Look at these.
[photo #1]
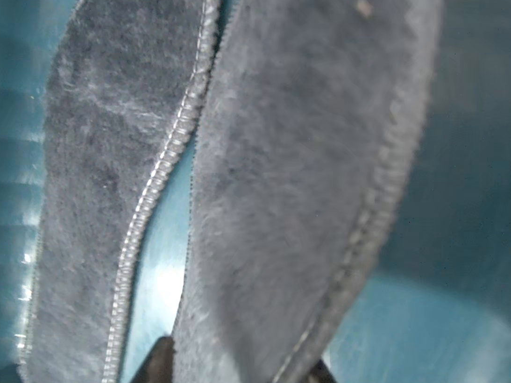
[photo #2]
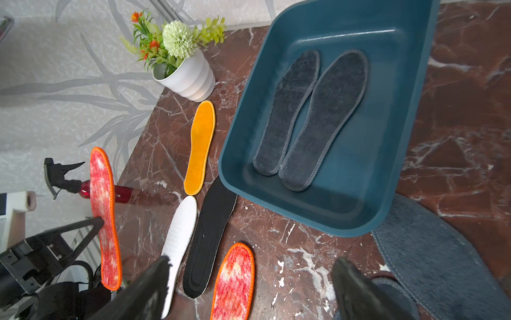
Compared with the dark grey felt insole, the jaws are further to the left in the image.
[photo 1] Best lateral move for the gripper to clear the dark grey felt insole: right.
